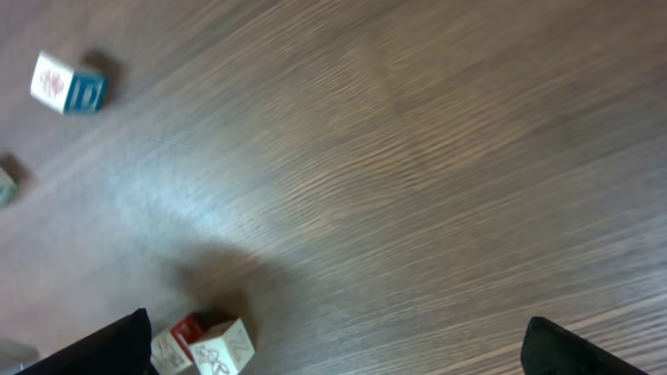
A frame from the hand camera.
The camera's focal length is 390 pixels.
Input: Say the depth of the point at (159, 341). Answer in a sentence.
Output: The point at (159, 341) sits 11.4 inches from the camera.
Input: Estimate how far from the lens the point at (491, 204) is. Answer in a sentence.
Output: The point at (491, 204) is at a depth of 9.4 inches.
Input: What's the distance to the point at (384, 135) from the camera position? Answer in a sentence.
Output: The z-distance from the camera to the point at (384, 135) is 9.8 inches.
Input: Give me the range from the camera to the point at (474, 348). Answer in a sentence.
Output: The distance between the camera and the point at (474, 348) comes out to 10.0 inches.
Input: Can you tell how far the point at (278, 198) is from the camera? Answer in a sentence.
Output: The distance between the lens and the point at (278, 198) is 10.7 inches.
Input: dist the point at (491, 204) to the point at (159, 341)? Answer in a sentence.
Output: The point at (491, 204) and the point at (159, 341) sit about 10.2 inches from each other.
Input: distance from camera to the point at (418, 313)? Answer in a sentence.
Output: As far as I can tell, the point at (418, 313) is 10.3 inches from the camera.
